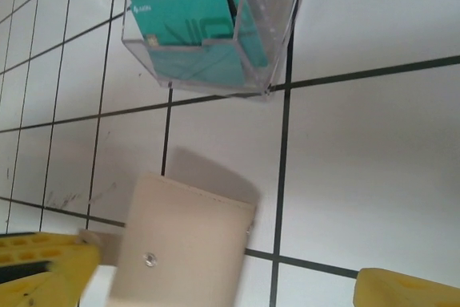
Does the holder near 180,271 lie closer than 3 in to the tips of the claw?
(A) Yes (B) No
B
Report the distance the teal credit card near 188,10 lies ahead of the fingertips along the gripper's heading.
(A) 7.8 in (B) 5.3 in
B
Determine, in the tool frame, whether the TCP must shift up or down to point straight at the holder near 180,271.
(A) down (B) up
A
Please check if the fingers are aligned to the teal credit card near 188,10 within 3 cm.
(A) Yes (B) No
B
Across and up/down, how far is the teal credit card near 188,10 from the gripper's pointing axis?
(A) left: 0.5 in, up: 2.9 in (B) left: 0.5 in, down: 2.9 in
A
